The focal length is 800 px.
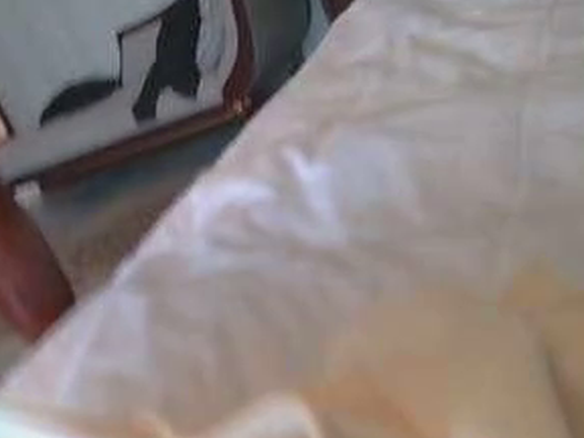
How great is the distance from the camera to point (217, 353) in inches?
21.62

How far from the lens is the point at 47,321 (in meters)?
0.930

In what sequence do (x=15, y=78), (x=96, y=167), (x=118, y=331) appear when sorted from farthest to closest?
(x=15, y=78)
(x=96, y=167)
(x=118, y=331)

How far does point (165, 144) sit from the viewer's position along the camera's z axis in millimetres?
3528

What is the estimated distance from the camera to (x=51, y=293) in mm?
924

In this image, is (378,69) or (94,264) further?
(94,264)

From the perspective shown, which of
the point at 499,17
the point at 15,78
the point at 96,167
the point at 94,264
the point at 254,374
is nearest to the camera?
the point at 254,374

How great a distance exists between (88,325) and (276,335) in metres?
0.209

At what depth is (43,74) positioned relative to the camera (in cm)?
439.8

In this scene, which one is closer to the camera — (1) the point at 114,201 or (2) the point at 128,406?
(2) the point at 128,406

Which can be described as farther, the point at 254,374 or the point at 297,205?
the point at 297,205

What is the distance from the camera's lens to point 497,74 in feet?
2.811

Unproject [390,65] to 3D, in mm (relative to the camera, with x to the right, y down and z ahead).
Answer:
(127, -199, 1106)

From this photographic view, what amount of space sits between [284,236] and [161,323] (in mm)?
157

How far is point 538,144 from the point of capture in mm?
669

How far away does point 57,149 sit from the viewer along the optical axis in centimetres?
368.8

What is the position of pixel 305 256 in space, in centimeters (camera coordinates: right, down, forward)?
(1.0, 3.2, 66.1)

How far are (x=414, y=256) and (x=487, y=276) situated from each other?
74mm

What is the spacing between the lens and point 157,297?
66.5 cm

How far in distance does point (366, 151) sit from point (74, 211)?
3330 millimetres

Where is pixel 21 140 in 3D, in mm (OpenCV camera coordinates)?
(-1378, -398, 4010)

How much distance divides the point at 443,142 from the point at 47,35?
155.04 inches

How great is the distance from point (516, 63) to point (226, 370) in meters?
0.509
